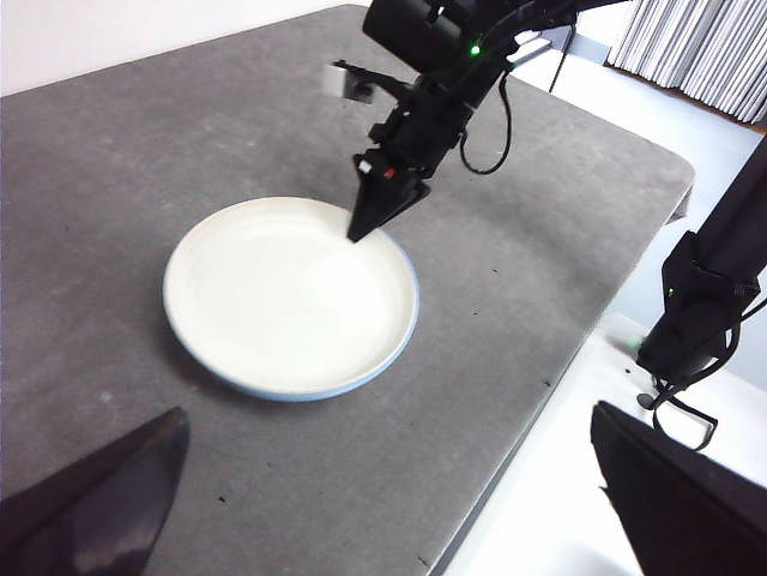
The straight-line distance between the gripper tips and the blue plate at (402, 341) is 15 inches.
Measured at the fingertips, my distance to the white plate at (282, 294) is 16 inches.
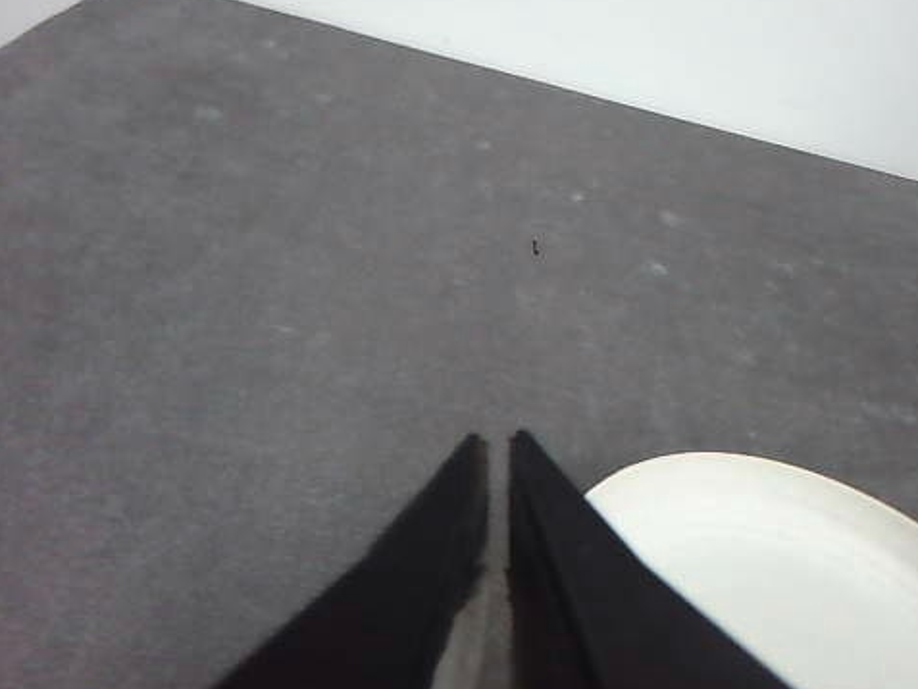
The straight-line distance between the gripper tips and the white plate at (834, 597) is 11 inches.
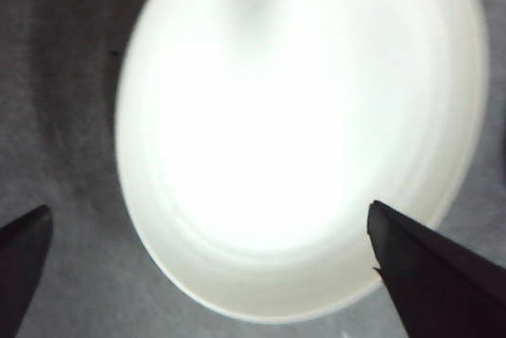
The straight-line distance between the gripper tips and the white plate at (299, 102) is 4 inches.
